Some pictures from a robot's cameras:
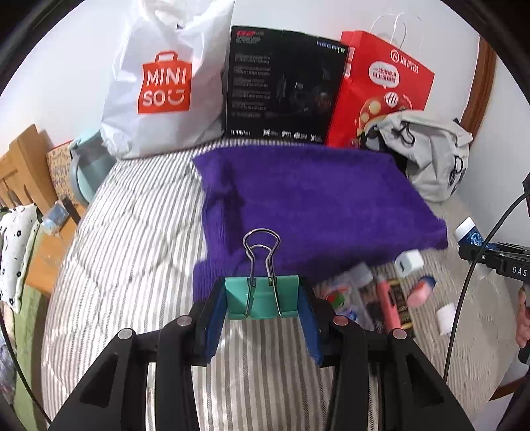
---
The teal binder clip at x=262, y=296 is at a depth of 10.9 cm.
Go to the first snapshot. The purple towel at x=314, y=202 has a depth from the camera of 27.4 cm.
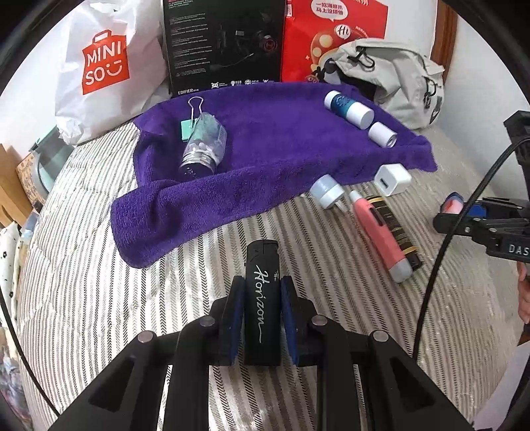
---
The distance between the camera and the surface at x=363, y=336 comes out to 7.0 cm.
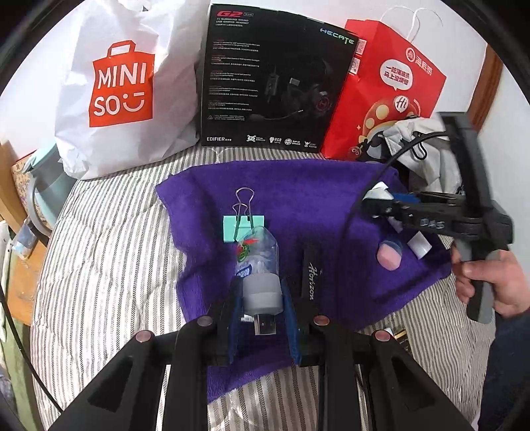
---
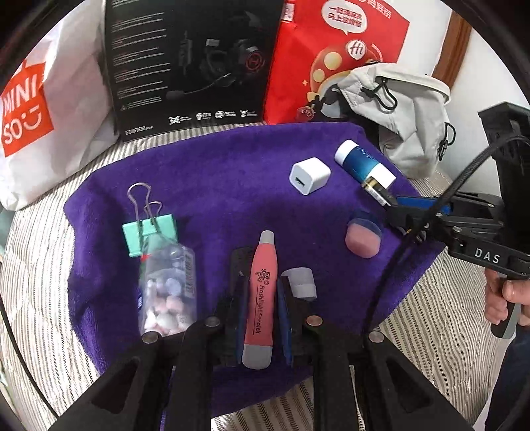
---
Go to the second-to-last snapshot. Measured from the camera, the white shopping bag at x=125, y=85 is 13.9 cm away.
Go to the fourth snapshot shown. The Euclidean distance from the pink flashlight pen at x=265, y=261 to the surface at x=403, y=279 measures 13.4 cm.
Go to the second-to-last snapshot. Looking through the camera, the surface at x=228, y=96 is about 24.2 cm away.
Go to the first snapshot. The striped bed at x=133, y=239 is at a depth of 21.6 cm.
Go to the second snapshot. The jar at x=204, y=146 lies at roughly 16.2 cm from the camera.
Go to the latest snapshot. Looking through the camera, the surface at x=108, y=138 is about 19.6 cm away.
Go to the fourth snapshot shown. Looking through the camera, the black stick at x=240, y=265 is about 13.8 cm away.
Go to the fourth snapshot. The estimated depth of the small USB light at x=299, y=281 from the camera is 12.7 cm.
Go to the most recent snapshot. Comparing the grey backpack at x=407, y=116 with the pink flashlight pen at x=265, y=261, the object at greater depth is the grey backpack.
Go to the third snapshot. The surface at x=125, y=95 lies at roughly 14.7 cm from the camera.
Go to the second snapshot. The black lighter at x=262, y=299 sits 11.3 cm from the camera.
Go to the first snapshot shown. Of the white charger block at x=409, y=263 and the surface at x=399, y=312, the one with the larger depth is the white charger block at x=409, y=263.
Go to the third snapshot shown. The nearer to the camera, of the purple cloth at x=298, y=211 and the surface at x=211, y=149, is the purple cloth at x=298, y=211.
